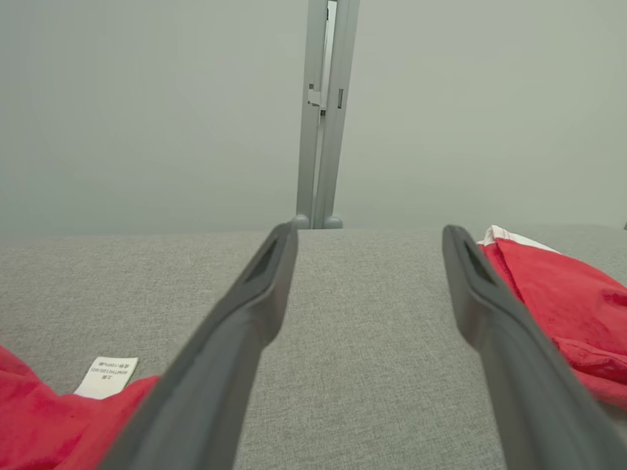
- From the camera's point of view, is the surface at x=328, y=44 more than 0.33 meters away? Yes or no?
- yes
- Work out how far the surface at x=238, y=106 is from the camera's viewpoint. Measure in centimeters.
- approx. 64.5 centimeters
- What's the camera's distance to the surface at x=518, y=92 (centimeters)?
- approx. 71.2 centimeters
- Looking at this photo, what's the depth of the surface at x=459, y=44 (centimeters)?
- approx. 64.4 centimeters
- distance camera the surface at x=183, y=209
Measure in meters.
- approx. 0.721 meters
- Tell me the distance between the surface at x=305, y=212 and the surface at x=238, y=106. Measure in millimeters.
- approx. 248 millimeters
